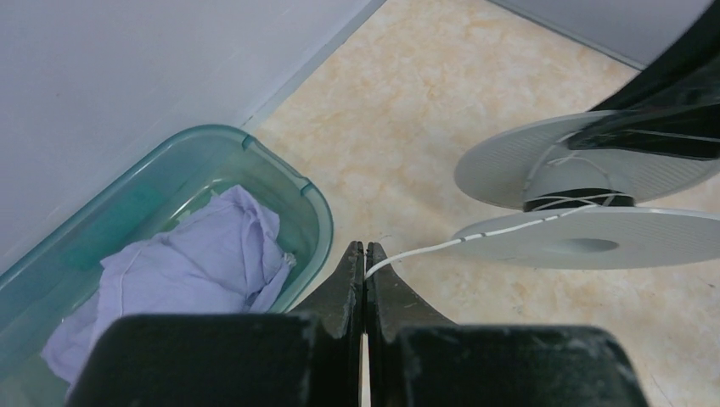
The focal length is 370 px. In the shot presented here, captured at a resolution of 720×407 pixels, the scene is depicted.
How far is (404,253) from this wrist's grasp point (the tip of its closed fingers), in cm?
30.1

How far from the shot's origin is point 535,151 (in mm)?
268

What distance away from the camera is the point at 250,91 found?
0.550m

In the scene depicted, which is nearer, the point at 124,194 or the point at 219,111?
the point at 124,194

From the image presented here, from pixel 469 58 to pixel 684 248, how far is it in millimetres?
453

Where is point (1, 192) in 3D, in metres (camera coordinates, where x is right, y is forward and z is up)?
(-0.343, 0.341, 0.010)

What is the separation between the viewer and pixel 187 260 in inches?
14.72

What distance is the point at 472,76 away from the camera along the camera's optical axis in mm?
584

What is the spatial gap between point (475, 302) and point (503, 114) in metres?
0.289

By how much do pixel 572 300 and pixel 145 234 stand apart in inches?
21.34

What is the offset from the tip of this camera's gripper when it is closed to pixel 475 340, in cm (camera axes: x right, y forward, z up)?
(1.0, -11.6, 0.7)

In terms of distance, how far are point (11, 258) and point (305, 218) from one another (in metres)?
0.309

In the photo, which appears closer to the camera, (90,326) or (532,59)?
(90,326)

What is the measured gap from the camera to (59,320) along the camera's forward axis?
0.419 meters

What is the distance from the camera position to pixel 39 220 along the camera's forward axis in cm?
38.6

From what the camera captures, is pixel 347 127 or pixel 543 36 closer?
pixel 347 127

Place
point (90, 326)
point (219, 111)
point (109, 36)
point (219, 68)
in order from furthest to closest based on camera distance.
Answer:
point (219, 111) > point (219, 68) > point (90, 326) > point (109, 36)

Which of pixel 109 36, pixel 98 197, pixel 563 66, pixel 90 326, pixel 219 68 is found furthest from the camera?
pixel 563 66

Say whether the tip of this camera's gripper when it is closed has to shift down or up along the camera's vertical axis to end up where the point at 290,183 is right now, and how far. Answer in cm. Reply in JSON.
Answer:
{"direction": "up", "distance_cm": 4.2}

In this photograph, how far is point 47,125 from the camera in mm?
344

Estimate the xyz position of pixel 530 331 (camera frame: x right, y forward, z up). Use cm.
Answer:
(1.5, 3.4, -1.2)

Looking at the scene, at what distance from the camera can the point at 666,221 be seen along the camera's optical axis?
20.6 cm

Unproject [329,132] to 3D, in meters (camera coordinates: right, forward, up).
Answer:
(-0.053, 0.544, 0.105)

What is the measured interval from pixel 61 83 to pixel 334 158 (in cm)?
30.8

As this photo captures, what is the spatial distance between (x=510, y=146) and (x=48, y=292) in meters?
0.509

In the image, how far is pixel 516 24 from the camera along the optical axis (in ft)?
2.068

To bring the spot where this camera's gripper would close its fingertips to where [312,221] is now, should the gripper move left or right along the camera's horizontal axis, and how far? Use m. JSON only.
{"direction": "left", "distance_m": 0.062}
